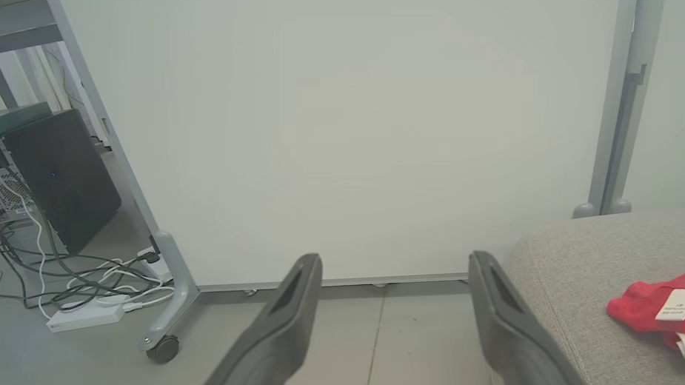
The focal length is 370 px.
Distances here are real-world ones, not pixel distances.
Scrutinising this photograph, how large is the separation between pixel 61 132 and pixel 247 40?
4.159 feet

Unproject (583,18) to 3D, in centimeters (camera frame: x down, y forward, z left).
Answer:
(-28.9, 57.7, -39.5)

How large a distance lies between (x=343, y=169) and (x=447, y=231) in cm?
26.1

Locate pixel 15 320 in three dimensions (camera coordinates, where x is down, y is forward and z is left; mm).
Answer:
(368, 1101, 938)

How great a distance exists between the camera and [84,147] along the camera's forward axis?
1.70 m

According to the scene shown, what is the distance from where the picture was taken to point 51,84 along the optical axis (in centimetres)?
278.9

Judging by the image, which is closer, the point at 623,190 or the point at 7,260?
the point at 623,190

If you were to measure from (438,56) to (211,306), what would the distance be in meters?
0.83

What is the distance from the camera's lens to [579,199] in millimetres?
693

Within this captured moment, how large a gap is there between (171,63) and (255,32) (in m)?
0.17

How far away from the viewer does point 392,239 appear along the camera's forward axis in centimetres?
80.4

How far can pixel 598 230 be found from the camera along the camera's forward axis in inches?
15.96

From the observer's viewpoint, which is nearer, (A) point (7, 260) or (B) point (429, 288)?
(B) point (429, 288)

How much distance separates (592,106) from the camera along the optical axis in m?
0.62

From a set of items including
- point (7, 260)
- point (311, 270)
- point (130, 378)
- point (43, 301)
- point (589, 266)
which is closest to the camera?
point (311, 270)

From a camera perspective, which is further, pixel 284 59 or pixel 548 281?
pixel 284 59

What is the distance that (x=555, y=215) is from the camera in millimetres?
712

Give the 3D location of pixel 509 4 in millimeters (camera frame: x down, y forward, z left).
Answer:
(-306, 591, -272)

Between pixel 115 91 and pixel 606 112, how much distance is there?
0.93m

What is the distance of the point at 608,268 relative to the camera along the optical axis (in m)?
0.34

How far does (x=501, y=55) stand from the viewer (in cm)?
62.1

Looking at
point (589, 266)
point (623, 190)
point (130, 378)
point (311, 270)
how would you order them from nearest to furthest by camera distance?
1. point (311, 270)
2. point (589, 266)
3. point (623, 190)
4. point (130, 378)

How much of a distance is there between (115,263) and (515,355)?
4.773 ft
